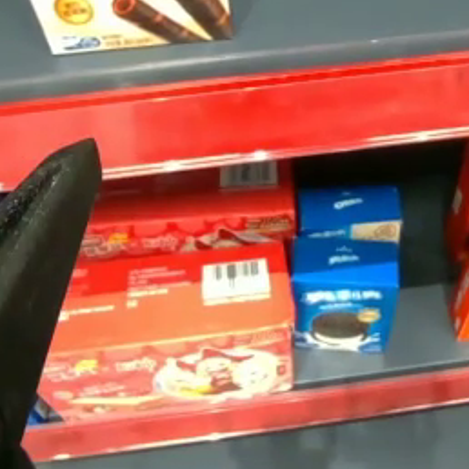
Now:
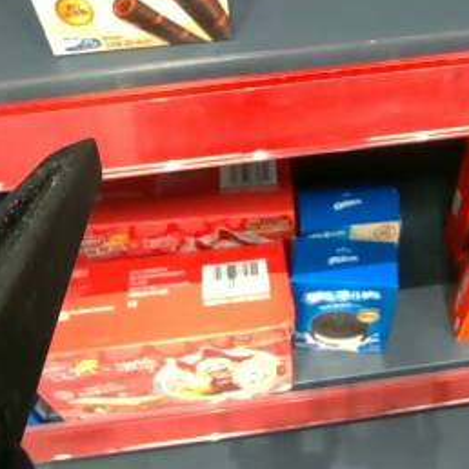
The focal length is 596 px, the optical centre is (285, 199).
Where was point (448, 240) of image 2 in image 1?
[448, 240]
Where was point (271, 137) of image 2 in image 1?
[271, 137]
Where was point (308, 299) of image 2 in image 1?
[308, 298]
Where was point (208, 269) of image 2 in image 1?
[208, 269]
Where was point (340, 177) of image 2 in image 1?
[341, 176]
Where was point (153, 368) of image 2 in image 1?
[153, 367]
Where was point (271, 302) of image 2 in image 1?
[272, 302]
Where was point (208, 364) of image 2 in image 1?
[208, 364]
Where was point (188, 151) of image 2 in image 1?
[187, 151]
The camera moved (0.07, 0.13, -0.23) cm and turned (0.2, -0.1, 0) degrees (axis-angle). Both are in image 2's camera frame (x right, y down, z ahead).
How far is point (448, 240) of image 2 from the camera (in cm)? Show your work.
In image 1: (448, 240)
Lens distortion: small
Corrected for the turn = (448, 240) rotated by (-0.2, 0.1, 0) degrees = (449, 242)
Disparity in y = 242 - 240 = 2 px, too small to triangulate
Depth ≈ 67.4 cm
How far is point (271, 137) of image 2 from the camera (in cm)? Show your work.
In image 1: (271, 137)
Lens distortion: small
Corrected for the turn = (271, 137) rotated by (-0.2, 0.1, 0) degrees = (272, 139)
Disparity in y = 139 - 137 = 2 px, too small to triangulate
Depth ≈ 28.7 cm
